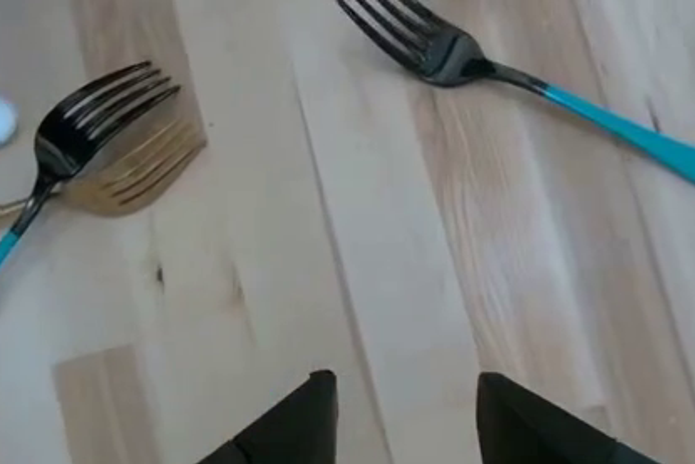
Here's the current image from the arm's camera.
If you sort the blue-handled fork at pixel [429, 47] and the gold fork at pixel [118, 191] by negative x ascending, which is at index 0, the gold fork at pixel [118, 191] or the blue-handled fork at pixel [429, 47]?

The blue-handled fork.

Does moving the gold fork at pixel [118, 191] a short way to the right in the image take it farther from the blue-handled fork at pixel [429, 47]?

No.

